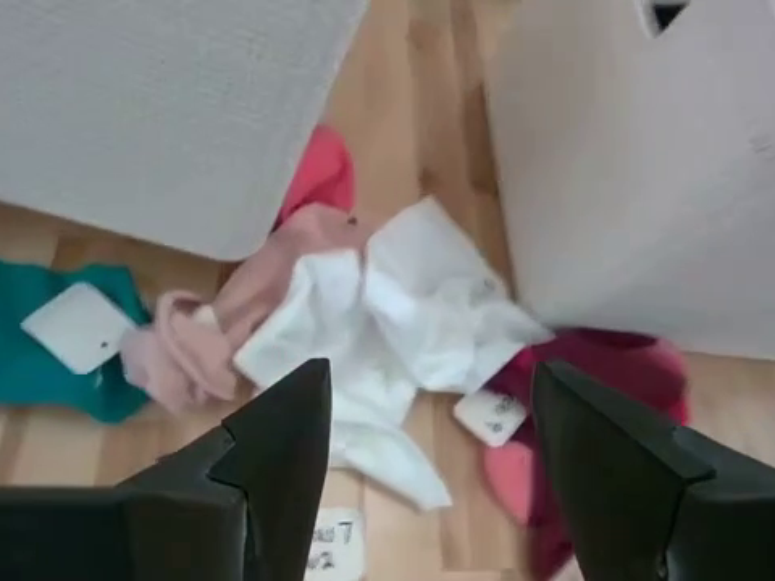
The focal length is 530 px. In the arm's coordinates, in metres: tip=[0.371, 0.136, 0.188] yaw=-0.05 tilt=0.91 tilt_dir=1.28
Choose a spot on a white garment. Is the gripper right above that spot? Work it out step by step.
White garment: at (388, 323)
Going straight down, the gripper lands at: (293, 503)
Offset right in the picture ≈ 0.039 m
Offset up in the picture ≈ 0.089 m
Picture right, in the arm's axes = (cos(yaw), sin(yaw)) = (cos(-0.05), sin(-0.05)) = (0.999, -0.050)
Picture up, in the arm's axes = (-sin(yaw), cos(yaw)) = (0.050, 0.999)
Move = offset right × picture right + offset up × picture up = 0.039 × (0.999, -0.050) + 0.089 × (0.050, 0.999) = (0.043, 0.087) m
Target = tip + move = (0.371, 0.136) + (0.043, 0.087) = (0.414, 0.223) m
Length of the move = √(0.043² + 0.087²) = 0.097 m
Lined up (within 0.02 m)? 0.097 ≥ 0.02, so no
